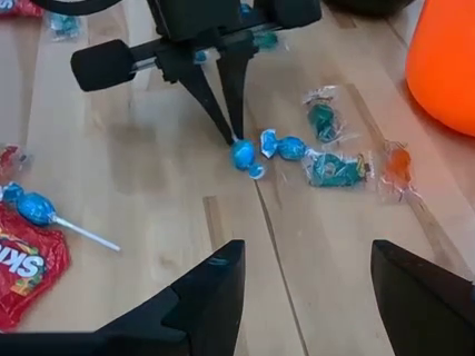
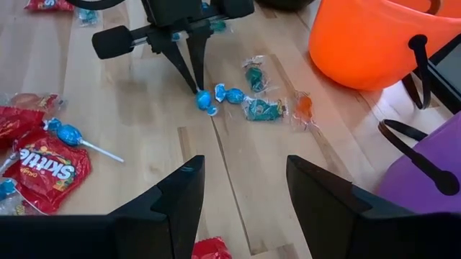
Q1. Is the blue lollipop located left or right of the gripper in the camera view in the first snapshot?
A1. Left

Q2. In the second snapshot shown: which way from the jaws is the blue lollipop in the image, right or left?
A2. Left

